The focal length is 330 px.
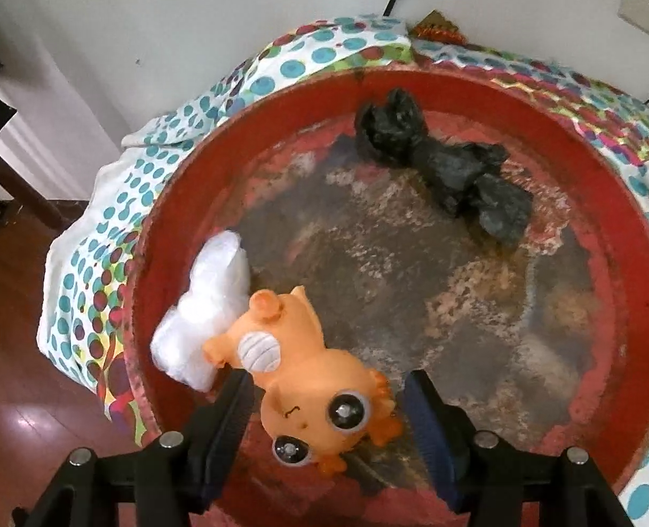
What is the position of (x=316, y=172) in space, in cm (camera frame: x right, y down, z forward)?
(-0.6, -6.5, 22.7)

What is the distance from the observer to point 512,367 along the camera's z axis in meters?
0.147

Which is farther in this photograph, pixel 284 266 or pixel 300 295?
pixel 284 266

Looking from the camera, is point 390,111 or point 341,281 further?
point 390,111

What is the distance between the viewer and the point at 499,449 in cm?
6.4

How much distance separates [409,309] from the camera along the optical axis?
0.171 m

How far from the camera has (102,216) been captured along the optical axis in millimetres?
455

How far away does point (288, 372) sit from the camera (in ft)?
0.401

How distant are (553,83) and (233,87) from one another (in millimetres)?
406

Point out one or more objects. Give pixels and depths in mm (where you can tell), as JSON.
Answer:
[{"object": "black crumpled bag", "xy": [446, 162], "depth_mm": 177}, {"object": "round red tray", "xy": [643, 261]}, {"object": "white crumpled plastic bag", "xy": [206, 314], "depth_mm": 145}, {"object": "orange toy animal", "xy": [305, 373], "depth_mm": 120}]

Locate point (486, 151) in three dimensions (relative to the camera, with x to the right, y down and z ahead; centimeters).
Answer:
(11.0, -7.8, 19.6)

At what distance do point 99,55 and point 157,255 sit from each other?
60.1 centimetres

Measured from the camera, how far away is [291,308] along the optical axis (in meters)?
0.134

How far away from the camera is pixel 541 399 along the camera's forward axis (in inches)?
5.34

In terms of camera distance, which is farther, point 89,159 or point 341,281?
point 89,159

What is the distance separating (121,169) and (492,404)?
63.0 centimetres

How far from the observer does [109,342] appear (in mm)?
322

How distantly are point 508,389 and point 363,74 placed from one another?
0.780 ft
